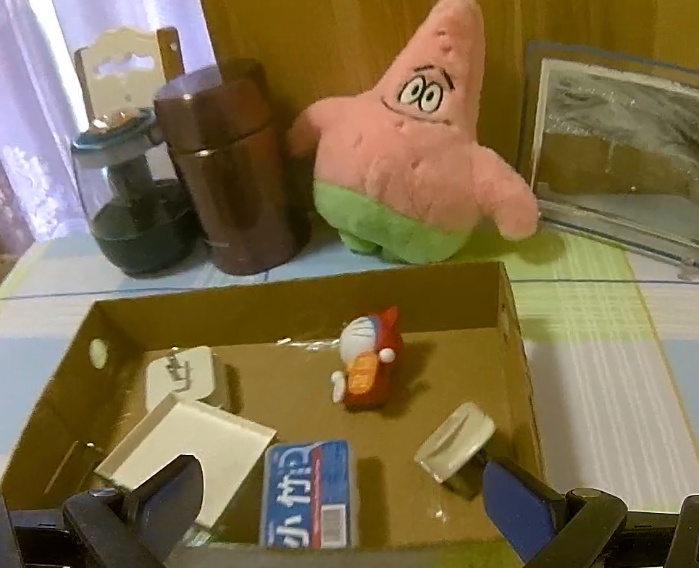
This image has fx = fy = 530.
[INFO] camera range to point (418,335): 42 cm
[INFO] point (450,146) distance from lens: 43 cm
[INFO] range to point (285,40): 49 cm
